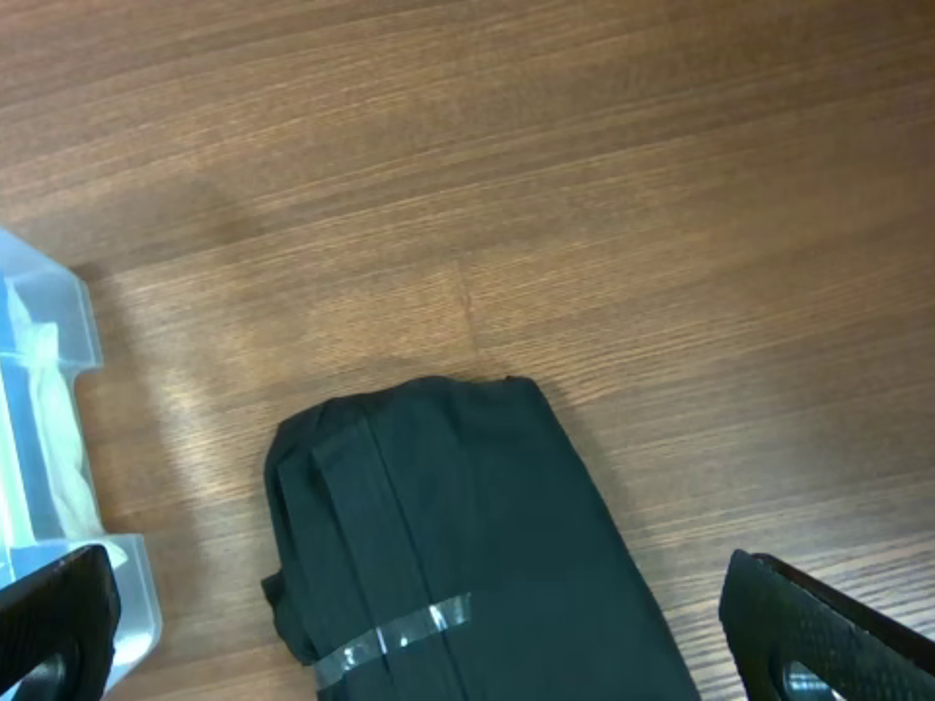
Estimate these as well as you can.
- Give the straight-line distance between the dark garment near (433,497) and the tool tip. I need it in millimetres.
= 224
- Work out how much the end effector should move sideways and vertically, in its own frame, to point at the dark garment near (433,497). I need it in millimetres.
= 2 to the left / 127 down
